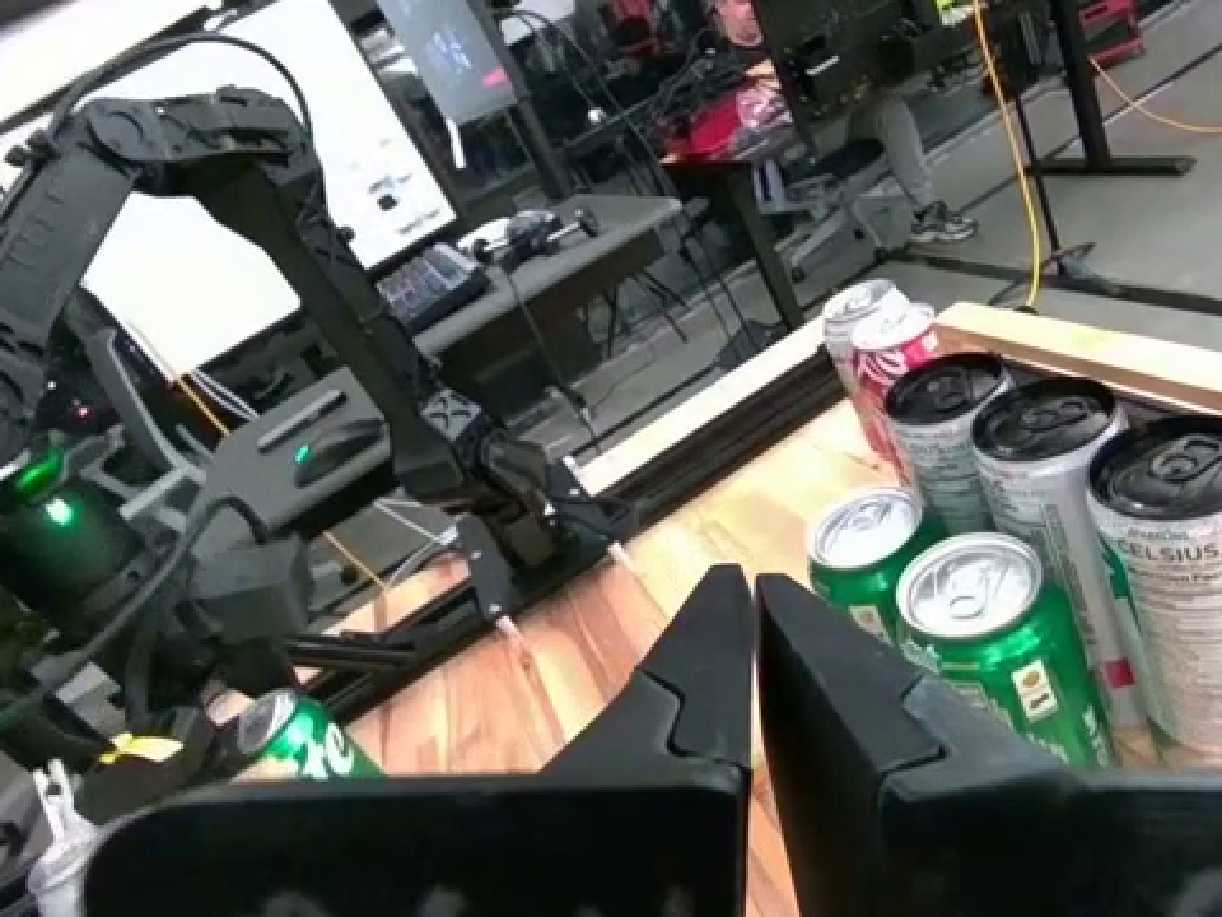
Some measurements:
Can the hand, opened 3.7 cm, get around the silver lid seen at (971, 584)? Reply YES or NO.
NO
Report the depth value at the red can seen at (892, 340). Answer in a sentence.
The camera is separated from the red can seen at (892, 340) by 51.1 cm.
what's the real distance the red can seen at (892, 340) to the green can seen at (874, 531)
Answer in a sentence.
Going straight from the red can seen at (892, 340) to the green can seen at (874, 531) covers 19.1 cm.
